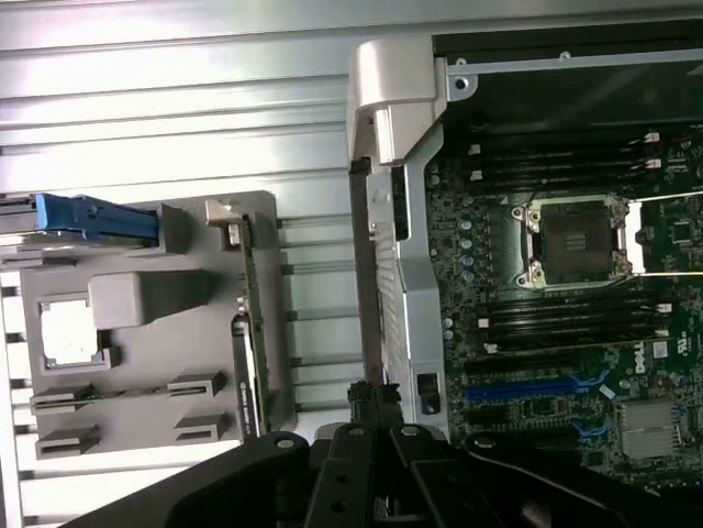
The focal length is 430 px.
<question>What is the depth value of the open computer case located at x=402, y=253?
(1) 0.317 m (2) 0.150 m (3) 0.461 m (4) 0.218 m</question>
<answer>(4)</answer>
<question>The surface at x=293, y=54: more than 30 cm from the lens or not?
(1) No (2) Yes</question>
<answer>(2)</answer>
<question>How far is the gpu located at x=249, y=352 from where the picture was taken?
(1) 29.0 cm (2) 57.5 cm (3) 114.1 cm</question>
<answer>(1)</answer>
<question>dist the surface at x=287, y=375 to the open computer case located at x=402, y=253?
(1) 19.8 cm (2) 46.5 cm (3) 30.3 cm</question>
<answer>(1)</answer>
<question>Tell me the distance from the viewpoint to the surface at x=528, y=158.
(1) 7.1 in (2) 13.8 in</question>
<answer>(2)</answer>
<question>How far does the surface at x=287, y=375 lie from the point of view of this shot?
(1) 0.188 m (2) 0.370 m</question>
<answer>(2)</answer>
